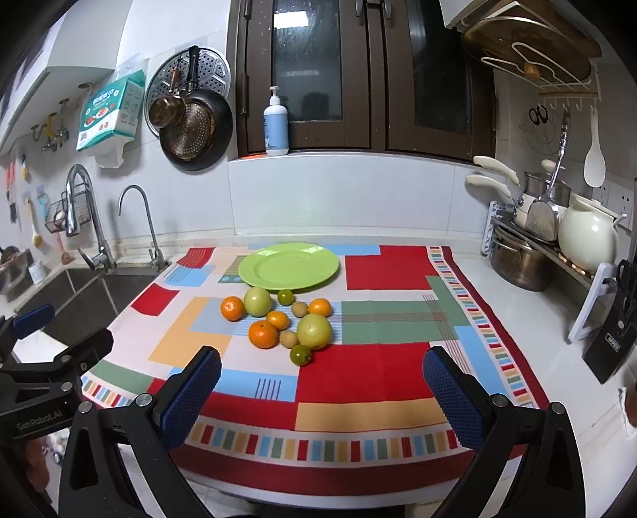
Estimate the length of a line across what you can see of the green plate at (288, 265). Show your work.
True span ≈ 22.0 cm
Opposite edges: (238, 267), (338, 265)
Span in the image = sqrt((338 - 238)^2 + (267 - 265)^2) = 100 px
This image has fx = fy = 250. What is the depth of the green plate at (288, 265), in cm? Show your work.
Distance = focal length * true span / span in the image = 250 * 22.0 / 100 = 55.0 cm
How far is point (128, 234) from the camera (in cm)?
65.4
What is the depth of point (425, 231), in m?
0.618
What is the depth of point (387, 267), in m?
0.542
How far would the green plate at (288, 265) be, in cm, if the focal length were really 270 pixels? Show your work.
Distance = focal length * true span / span in the image = 270 * 22.0 / 100 = 59.4 cm
